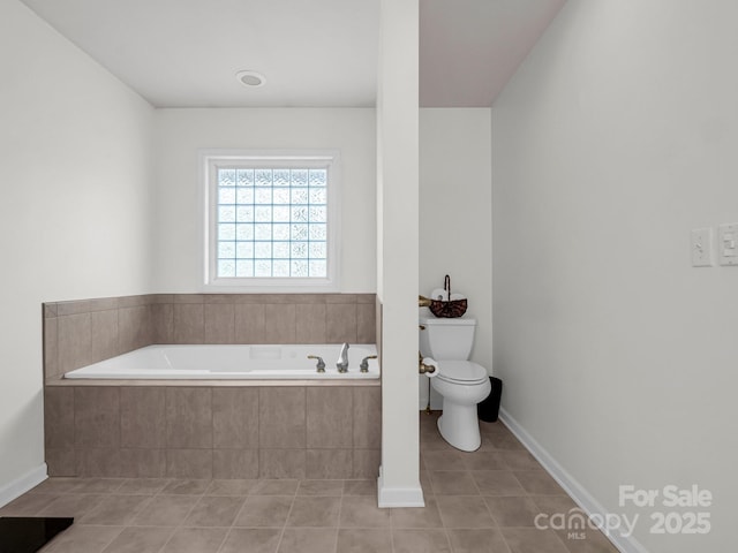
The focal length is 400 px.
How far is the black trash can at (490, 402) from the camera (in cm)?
291.2
